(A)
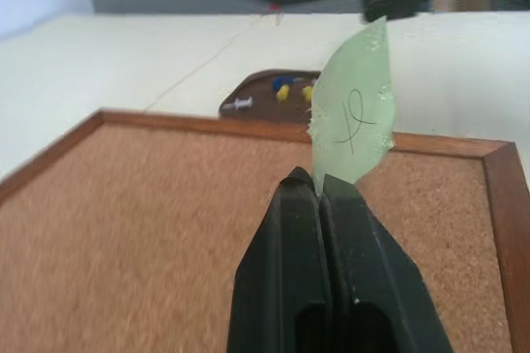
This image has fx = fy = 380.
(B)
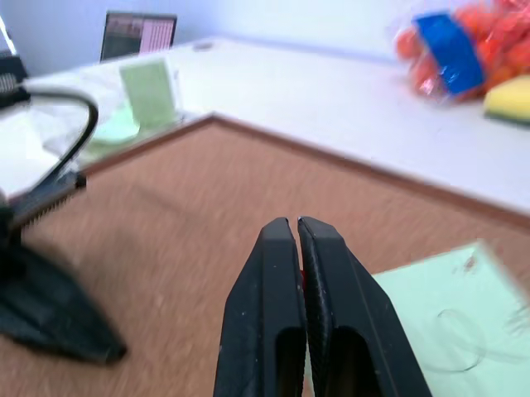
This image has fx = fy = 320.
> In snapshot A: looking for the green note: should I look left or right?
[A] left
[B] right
B
